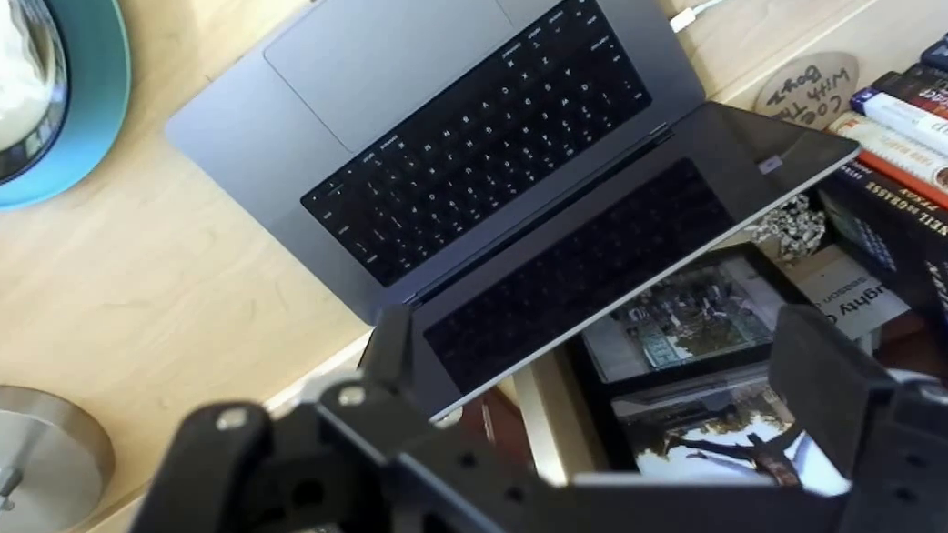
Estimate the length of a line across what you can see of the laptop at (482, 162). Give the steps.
Actual size ≈ 35.4 cm
Opposite edges: (332, 290), (661, 10)
Apparent size = √((661 - 332)² + (290 - 10)²) = 432 px
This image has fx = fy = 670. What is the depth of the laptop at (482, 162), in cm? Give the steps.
Depth = focal length · actual size / apparent size = 670 · 35.4 / 432 = 54.9 cm
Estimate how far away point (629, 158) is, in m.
0.55
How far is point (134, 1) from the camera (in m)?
0.47
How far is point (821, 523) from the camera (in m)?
0.09
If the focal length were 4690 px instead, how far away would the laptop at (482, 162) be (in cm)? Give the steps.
Depth = focal length · actual size / apparent size = 4690 · 35.4 / 432 = 384.3 cm
